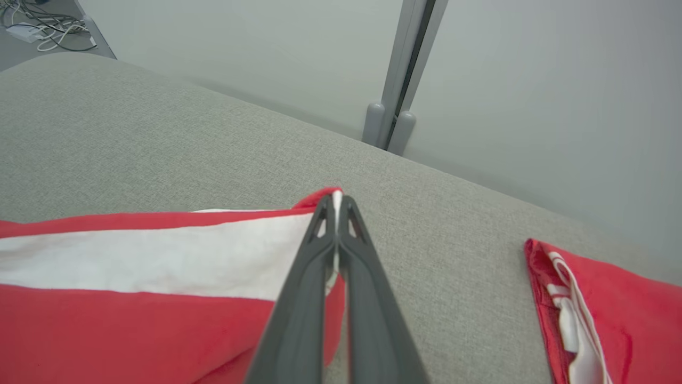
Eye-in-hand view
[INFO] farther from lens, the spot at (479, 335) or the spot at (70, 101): spot at (70, 101)
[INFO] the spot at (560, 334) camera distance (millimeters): 196
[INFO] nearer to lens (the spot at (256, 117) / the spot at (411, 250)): spot at (411, 250)
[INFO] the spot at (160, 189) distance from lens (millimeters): 256
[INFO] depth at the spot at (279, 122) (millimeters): 354
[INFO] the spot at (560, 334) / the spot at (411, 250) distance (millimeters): 130
